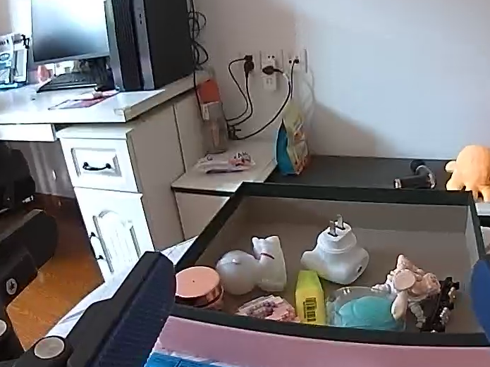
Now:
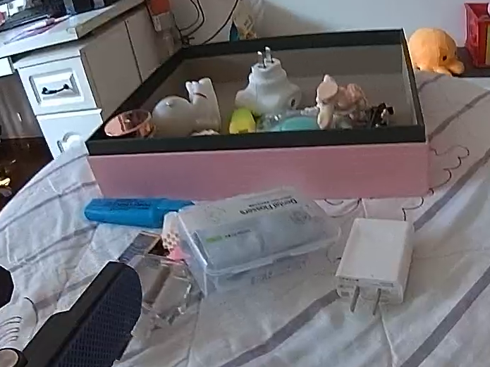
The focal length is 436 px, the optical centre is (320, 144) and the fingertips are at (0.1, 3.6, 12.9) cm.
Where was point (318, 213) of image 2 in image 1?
out of view
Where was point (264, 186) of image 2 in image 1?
out of view
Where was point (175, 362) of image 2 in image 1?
out of view
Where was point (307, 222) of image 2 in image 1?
out of view
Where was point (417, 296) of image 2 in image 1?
out of view
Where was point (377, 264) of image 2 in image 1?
out of view
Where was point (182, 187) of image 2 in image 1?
[249, 358]
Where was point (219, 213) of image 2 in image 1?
out of view
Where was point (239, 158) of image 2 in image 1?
[312, 346]
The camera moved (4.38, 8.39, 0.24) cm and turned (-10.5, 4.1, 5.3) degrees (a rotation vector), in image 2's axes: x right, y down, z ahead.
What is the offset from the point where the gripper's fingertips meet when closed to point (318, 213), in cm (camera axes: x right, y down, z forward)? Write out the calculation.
In image 1: out of view, so can't triangulate
Estimated depth ≈ 27.3 cm
Right of the camera = (x - centre x) · depth / focal length = (318 - 320) · 27.3 / 436 = -0.1 cm
Down from the camera = (y - centre y) · depth / focal length = (213 - 144) · 27.3 / 436 = 4.3 cm
Offset = (right, down, depth) - fingertips = (-0.1, 4.3, 27.3) - (0.1, 3.6, 12.9) = (-0.2, 0.7, 14.4) cm
Between the fingers? no
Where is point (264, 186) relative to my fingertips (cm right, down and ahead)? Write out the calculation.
In image 1: out of view, so can't triangulate
Estimated depth ≈ 32.8 cm
Right of the camera = (x - centre x) · depth / focal length = (264 - 320) · 32.8 / 436 = -4.2 cm
Down from the camera = (y - centre y) · depth / focal length = (186 - 144) · 32.8 / 436 = 3.2 cm
Offset = (right, down, depth) - fingertips = (-4.2, 3.2, 32.8) - (0.1, 3.6, 12.9) = (-4.3, -0.4, 19.9) cm
Between the fingers? no
